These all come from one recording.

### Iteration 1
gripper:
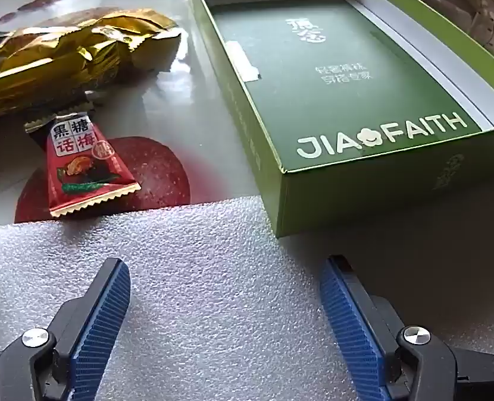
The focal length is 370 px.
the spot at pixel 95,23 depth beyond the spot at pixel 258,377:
11 centimeters

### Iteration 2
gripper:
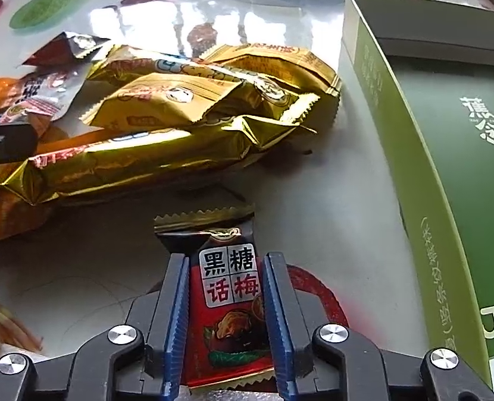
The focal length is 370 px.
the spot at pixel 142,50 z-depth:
19 centimeters

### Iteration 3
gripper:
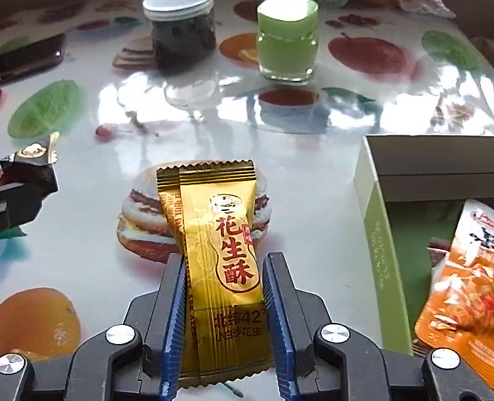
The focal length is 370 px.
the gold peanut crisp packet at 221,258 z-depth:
11 centimeters
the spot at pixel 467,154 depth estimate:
21 centimeters
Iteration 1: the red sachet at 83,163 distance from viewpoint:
15 centimeters

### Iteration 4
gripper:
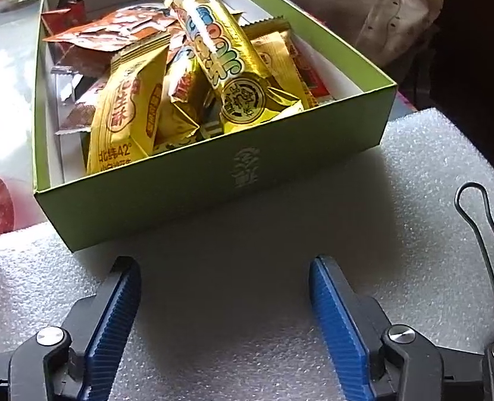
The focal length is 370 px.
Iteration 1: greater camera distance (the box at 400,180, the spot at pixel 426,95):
the spot at pixel 426,95
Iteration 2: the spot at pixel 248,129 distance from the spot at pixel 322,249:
6 centimeters
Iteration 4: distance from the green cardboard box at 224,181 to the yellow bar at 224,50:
6 centimeters
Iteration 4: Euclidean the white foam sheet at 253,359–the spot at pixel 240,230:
5 centimeters
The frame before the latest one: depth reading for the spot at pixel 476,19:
51 centimeters
